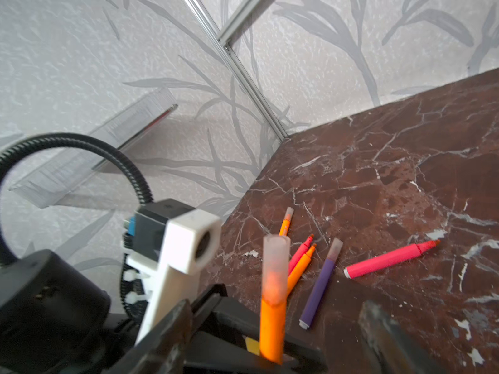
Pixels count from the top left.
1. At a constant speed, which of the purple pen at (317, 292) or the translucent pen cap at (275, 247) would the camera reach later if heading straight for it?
The purple pen.
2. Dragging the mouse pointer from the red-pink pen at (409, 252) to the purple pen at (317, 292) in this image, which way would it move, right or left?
Left.
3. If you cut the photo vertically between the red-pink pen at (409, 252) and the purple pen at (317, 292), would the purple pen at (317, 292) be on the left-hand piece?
Yes.
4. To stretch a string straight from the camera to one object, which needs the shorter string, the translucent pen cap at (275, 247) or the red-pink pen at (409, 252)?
The translucent pen cap.
